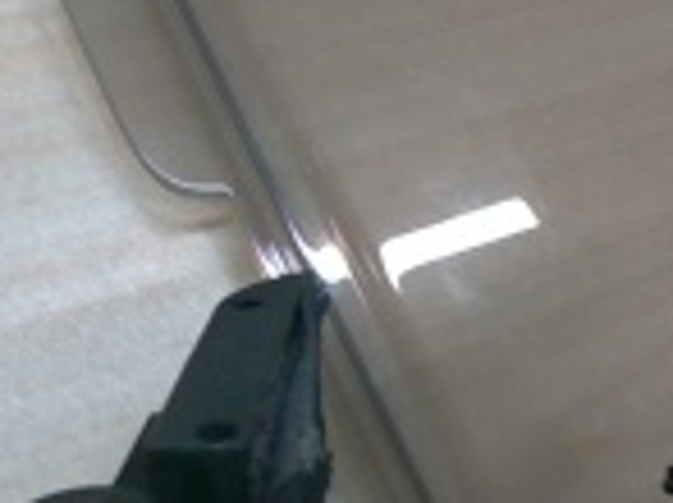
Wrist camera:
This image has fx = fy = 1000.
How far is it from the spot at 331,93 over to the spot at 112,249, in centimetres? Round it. about 3 cm
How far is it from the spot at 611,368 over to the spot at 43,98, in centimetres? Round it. about 7 cm
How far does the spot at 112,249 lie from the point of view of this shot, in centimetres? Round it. about 12 cm
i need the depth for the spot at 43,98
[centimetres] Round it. about 12 cm
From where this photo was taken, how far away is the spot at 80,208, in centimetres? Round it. about 12 cm
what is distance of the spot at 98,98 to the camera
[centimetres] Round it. about 11 cm
